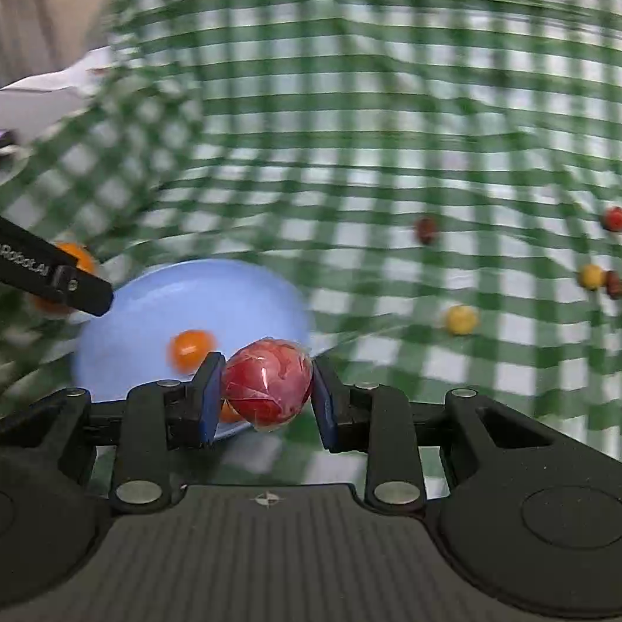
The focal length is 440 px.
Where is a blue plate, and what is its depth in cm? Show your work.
Location: (238, 302)
Edge pixels: (74, 351), (296, 290)
Apparent size = sqrt((296 - 74)^2 + (351 - 290)^2) = 230 px
Real size: about 20.3 cm
Distance = focal length * real size / apparent size = 440 * 20.3 / 230 = 38.8 cm
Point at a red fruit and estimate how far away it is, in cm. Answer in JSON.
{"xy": [267, 378], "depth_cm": 12.8}
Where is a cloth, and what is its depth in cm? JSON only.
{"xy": [336, 62], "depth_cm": 59.8}
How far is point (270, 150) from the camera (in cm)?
65.5
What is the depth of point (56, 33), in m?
0.952
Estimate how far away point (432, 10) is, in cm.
53.7
